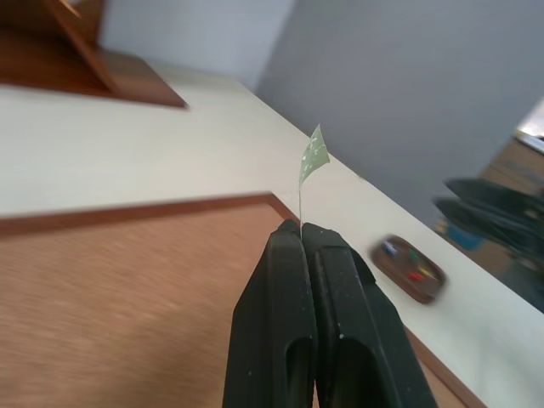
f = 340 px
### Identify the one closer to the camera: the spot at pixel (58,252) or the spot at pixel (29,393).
The spot at pixel (29,393) is in front.

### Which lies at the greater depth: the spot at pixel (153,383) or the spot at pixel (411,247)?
It would be the spot at pixel (411,247).

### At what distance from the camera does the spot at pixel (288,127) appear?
Approximately 676 millimetres.

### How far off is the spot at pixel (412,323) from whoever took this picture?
It's 325 millimetres away.

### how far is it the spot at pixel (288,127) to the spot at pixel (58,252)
About 539 millimetres.

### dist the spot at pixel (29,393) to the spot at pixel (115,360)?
approx 35 millimetres

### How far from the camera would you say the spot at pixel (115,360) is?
About 165 millimetres from the camera.

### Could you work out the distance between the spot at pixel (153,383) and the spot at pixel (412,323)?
It's about 255 millimetres.

